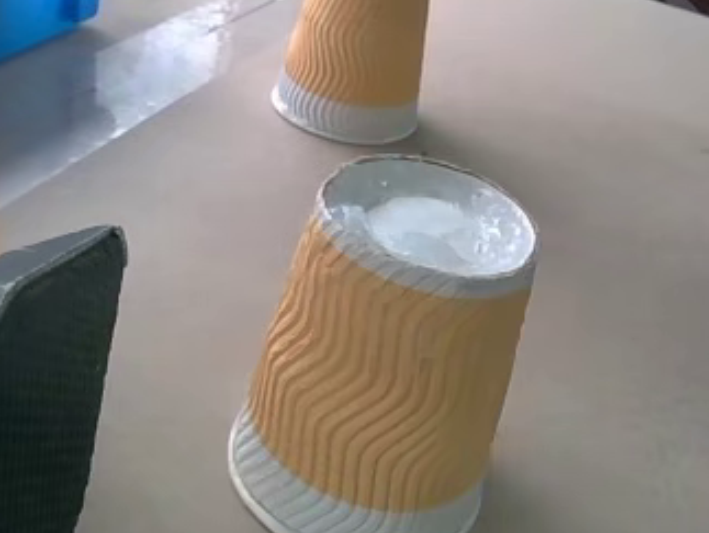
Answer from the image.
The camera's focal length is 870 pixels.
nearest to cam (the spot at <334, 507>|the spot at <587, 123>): The spot at <334, 507>
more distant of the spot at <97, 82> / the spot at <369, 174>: The spot at <97, 82>
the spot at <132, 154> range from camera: 36.6 cm
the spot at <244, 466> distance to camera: 23.6 cm
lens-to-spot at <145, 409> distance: 25.0 cm
